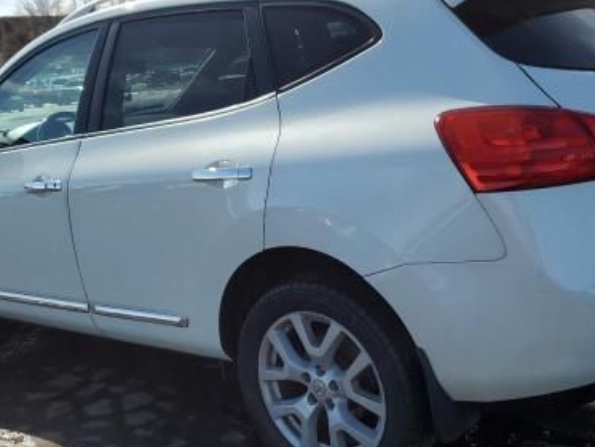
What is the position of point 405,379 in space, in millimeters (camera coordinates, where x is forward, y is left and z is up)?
(2624, -349, -500)

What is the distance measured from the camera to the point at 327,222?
264 cm

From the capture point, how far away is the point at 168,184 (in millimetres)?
3120

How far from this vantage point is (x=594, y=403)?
2.67 m

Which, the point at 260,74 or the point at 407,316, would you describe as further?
the point at 260,74

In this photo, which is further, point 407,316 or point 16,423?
point 16,423

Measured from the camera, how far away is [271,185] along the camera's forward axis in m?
2.79

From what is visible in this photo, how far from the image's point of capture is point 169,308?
10.7 ft

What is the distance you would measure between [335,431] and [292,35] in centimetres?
143

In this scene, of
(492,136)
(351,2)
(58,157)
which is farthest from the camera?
(58,157)

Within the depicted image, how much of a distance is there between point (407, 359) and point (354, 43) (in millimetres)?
1077

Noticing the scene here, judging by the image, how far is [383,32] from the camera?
272cm

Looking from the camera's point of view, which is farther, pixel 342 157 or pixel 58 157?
pixel 58 157

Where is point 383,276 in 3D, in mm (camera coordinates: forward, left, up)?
(2542, -268, -166)

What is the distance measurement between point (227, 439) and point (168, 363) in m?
1.07

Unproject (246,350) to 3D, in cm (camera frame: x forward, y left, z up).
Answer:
(304, 19, -47)

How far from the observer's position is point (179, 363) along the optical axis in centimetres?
443

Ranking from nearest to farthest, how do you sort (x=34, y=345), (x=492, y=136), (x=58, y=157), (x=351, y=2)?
(x=492, y=136) < (x=351, y=2) < (x=58, y=157) < (x=34, y=345)

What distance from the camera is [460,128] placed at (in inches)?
95.9

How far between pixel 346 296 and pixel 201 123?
910mm

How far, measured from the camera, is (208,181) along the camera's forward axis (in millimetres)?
2980

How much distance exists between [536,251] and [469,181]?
11.0 inches

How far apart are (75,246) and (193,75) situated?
0.93 metres
